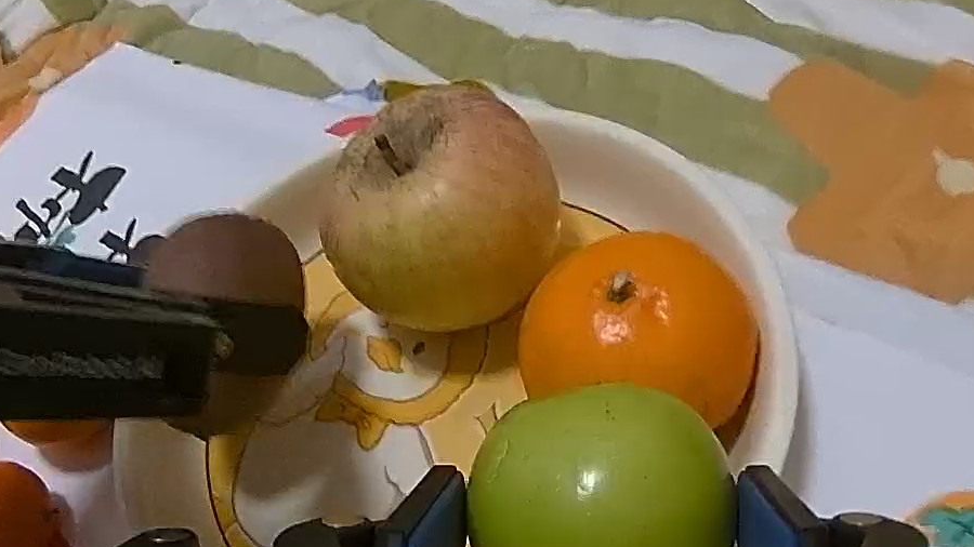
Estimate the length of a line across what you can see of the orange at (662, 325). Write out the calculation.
Physical size: about 6.1 cm
Opposite edges: (527, 302), (758, 342)
Size in pixels = sqrt((758 - 527)^2 + (342 - 302)^2) = 234 px
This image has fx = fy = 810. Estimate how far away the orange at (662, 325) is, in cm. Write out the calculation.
Distance from the camera = focal length * physical size / size in pixels = 810 * 6.1 / 234 = 21.1 cm
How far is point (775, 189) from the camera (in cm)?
51.5
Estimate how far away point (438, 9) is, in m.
0.716
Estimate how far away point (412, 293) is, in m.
0.216
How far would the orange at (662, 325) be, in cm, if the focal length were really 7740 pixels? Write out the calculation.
Distance from the camera = focal length * physical size / size in pixels = 7740 * 6.1 / 234 = 201.8 cm
